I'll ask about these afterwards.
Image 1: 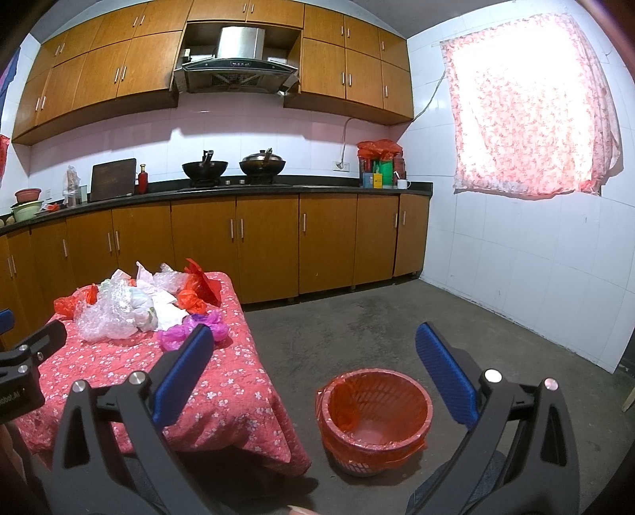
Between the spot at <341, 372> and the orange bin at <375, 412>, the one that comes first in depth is the orange bin at <375, 412>.
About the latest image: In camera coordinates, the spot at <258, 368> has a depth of 35cm.
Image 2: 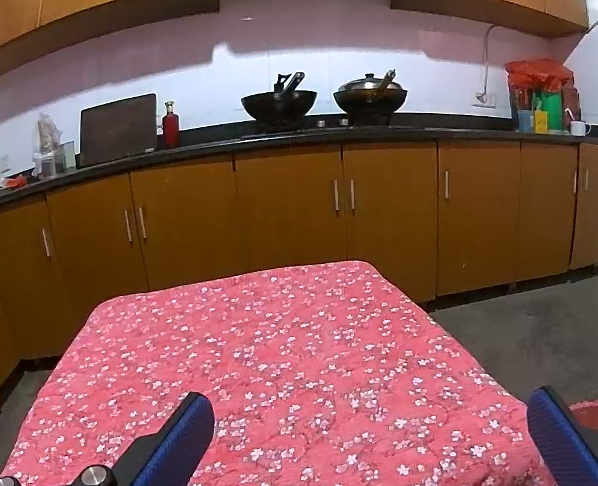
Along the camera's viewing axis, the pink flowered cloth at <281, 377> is 40cm out.
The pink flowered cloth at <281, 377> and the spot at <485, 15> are 215cm apart.
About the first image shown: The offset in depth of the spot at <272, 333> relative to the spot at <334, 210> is -27cm.
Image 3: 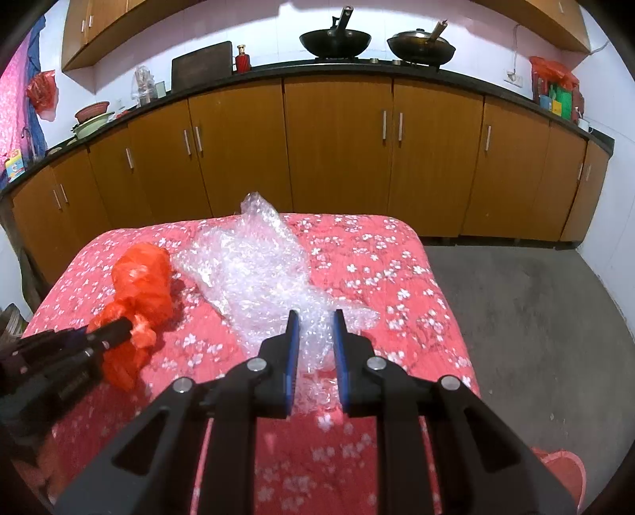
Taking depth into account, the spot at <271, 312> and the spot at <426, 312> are 13cm apart.
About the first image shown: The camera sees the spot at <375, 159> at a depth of 201cm.
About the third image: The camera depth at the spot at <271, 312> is 14cm.
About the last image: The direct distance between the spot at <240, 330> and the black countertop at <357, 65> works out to 85cm.
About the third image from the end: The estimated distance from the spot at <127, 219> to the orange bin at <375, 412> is 147cm.
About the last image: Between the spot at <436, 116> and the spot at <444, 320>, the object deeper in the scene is the spot at <436, 116>.
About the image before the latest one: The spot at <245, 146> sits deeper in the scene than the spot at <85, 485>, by 120cm.
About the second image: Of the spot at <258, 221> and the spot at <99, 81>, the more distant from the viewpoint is the spot at <99, 81>.
